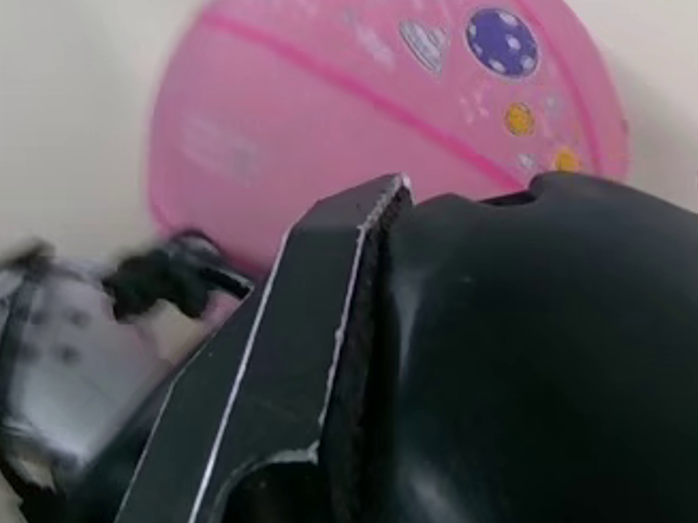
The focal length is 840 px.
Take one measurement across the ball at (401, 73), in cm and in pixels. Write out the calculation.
Physical size ≈ 15.8 cm
Opposite edges: (151, 137), (584, 28)
Apparent size = sqrt((584 - 151)^2 + (137 - 28)^2) = 447 px
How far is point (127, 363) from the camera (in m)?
0.266
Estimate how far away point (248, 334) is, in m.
0.066
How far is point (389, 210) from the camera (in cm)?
8.5
